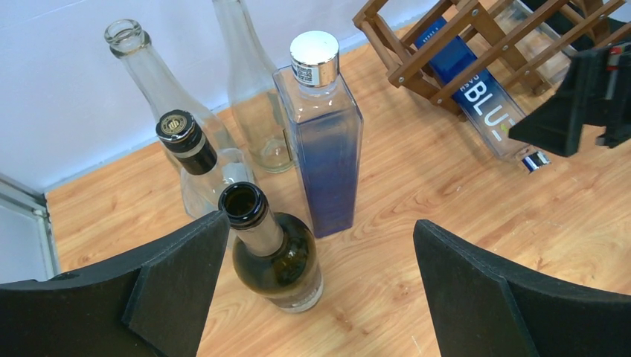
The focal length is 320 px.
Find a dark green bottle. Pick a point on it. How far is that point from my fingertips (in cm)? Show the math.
Where the fingertips would meet: pixel (319, 221), depth: about 14.9 cm
Dark green bottle: pixel (274, 256), depth: about 24.9 cm
Ahead = object depth - fingertip depth = 24.9 - 14.9 = 10.0 cm
Right of the fingertips: about -3.5 cm
Down from the fingertips: about 4.0 cm
Distance = sqrt(ahead^2 + right^2 + down^2) = sqrt(10.0^2 + (-3.5)^2 + 4.0^2) = 11.3 cm
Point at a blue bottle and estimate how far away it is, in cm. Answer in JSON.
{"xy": [325, 126], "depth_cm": 24.8}
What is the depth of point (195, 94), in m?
0.57
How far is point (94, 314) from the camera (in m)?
0.06
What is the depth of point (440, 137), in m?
0.54
